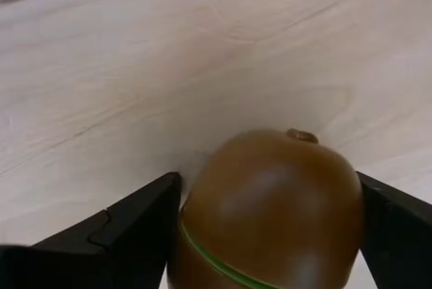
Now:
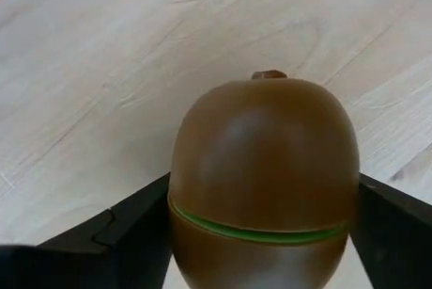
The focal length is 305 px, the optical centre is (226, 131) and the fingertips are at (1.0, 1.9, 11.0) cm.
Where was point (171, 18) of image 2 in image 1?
[221, 51]
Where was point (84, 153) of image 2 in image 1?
[98, 152]
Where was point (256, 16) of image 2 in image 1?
[299, 70]
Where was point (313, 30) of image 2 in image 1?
[344, 96]
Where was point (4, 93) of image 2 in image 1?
[36, 74]
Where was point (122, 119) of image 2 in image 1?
[146, 129]
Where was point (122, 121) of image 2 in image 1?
[145, 132]
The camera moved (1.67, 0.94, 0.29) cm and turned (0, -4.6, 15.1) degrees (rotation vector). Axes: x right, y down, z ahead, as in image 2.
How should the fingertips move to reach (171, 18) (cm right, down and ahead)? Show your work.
In image 1: (221, 51)
Lens distortion: small
Without the rotation = (221, 51) rotated by (0, 4.6, -15.1) degrees = (225, 52)
Parallax in x = 225 - 171 = 54 px
Pixels from centre = 225 - 226 = -1 px
Depth = (focal length × move right - pixels from centre × move ahead) / parallax = (305 × 1.67 - (-1) × 0.29) / 54 = (509.35 - (-0.29)) / 54 = 509.64 / 54 = 9.4 cm
Right of the camera = (x - centre x) × depth / focal length = (171 - 226) × 9.4 / 305 = -1.7 cm
Down from the camera = (y - centre y) × depth / focal length = (18 - 131) × 9.4 / 305 = -3.5 cm
Offset = (right, down, depth) - fingertips = (-1.7, -3.5, 9.4) - (1.0, 1.9, 11.0) = (-2.7, -5.4, -1.6) cm
Between the fingers? no
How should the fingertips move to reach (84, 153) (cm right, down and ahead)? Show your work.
In image 1: (98, 152)
Lens distortion: small
Without the rotation = (98, 152) rotated by (0, 4.6, -15.1) degrees = (135, 180)
Parallax in x = 135 - 84 = 51 px
Pixels from centre = 135 - 226 = -91 px
Depth = (focal length × move right - pixels from centre × move ahead) / parallax = (305 × 1.67 - (-91) × 0.29) / 51 = (509.35 - (-26.39)) / 51 = 535.74 / 51 = 10.5 cm
Right of the camera = (x - centre x) × depth / focal length = (84 - 226) × 10.5 / 305 = -4.9 cm
Down from the camera = (y - centre y) × depth / focal length = (153 - 131) × 10.5 / 305 = 0.8 cm
Offset = (right, down, depth) - fingertips = (-4.9, 0.8, 10.5) - (1.0, 1.9, 11.0) = (-5.9, -1.1, -0.5) cm
Between the fingers? no
